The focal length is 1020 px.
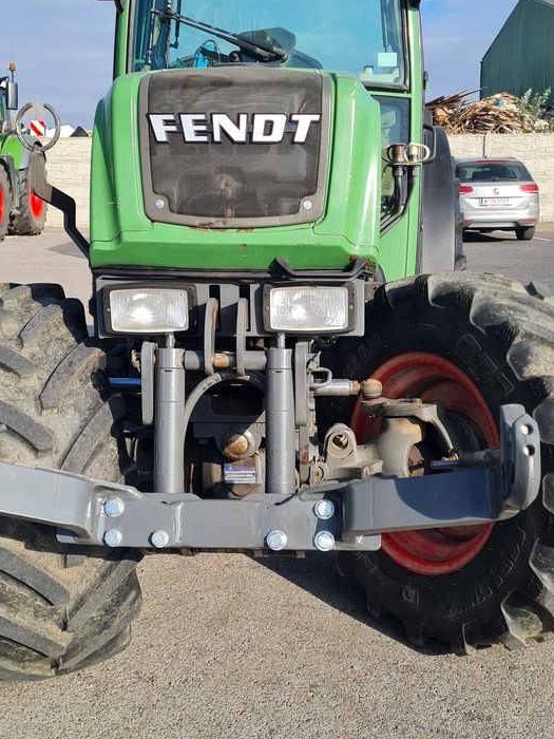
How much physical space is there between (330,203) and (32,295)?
1155 mm

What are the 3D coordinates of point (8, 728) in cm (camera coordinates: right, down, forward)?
(-76, 102, 289)

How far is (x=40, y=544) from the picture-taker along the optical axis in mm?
2831

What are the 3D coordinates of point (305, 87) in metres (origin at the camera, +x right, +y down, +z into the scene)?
(0.08, -0.83, 2.99)

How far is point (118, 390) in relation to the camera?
3307 mm

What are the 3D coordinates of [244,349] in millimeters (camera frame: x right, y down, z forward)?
(-95, -57, 2951)

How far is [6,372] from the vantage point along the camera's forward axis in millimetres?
2910

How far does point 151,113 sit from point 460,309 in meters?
1.09

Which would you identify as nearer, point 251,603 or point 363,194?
point 363,194

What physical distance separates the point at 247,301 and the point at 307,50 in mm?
1698

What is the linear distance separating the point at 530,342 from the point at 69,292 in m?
8.77

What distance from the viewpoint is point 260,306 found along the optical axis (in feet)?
9.71

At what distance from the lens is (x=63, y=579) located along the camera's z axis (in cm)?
286

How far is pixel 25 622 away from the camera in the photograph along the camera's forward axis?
9.30 feet

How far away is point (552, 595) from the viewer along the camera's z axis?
2903 millimetres

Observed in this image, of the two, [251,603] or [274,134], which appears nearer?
[274,134]

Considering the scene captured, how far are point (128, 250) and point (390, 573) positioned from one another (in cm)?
137

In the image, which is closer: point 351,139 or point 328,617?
point 351,139

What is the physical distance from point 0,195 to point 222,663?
49.4ft

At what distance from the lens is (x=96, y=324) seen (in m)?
3.15

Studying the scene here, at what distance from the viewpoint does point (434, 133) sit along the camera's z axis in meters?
5.15
